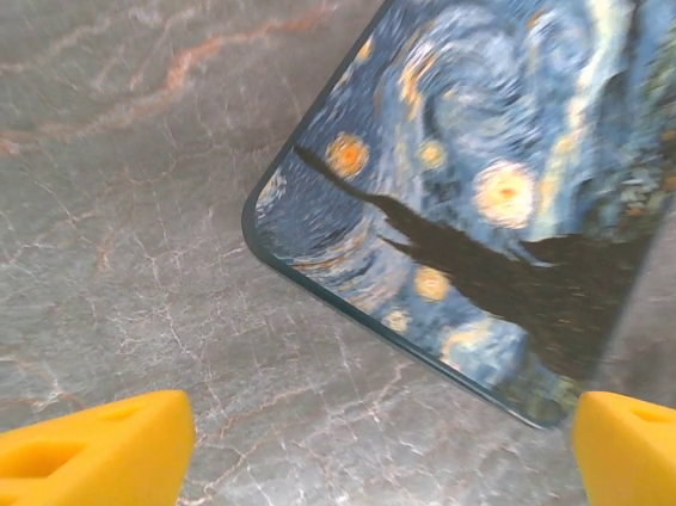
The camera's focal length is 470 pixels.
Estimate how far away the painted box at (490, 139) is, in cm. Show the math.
Real span: about 12.5 cm
Edges: (350, 55), (652, 236)
Span in pixels = sqrt((652 - 350)^2 + (236 - 55)^2) = 352 px
Distance from the camera = focal length * real span / span in pixels = 470 * 12.5 / 352 = 16.7 cm
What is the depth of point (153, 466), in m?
0.080
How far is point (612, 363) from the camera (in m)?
0.249
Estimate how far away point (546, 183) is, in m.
0.161
